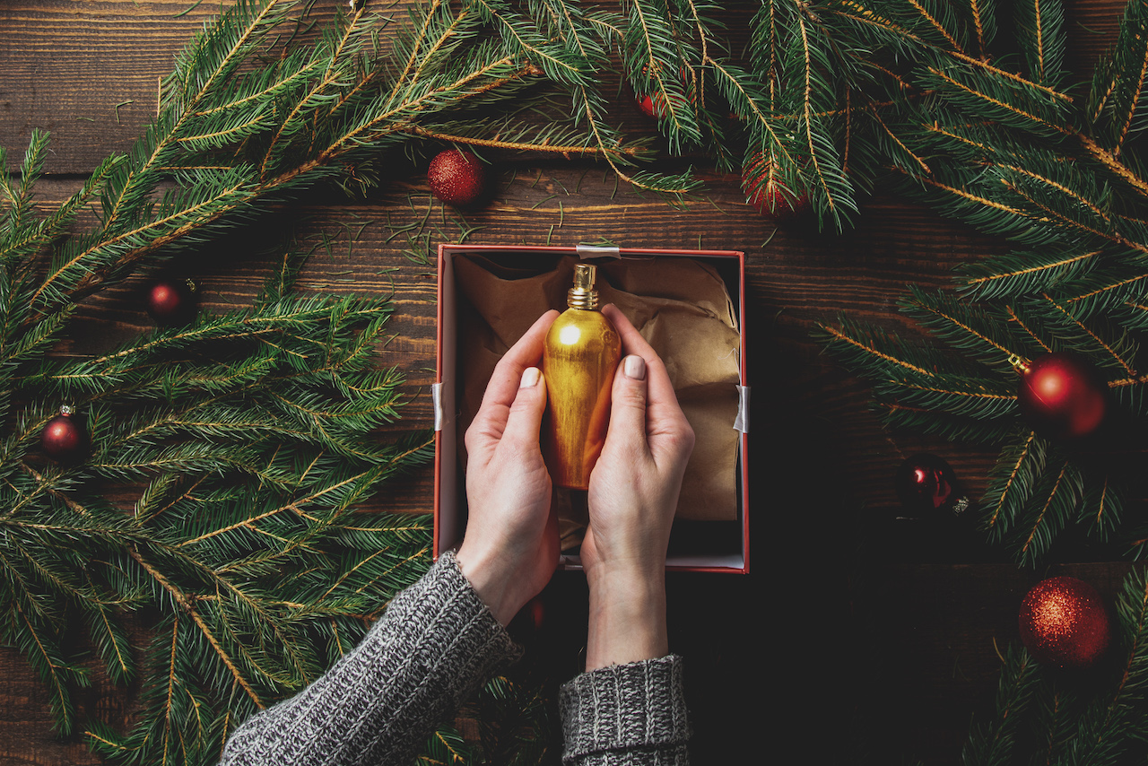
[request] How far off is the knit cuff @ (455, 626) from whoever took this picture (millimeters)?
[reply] 432 mm
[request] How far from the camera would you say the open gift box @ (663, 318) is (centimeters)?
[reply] 51.6 cm
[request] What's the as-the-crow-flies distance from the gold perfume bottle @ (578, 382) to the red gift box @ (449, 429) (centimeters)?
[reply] 9.0 cm
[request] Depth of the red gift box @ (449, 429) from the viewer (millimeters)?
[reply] 483 mm
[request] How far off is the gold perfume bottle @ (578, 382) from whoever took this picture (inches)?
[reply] 17.7 in
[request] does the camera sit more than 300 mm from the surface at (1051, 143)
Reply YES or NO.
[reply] YES
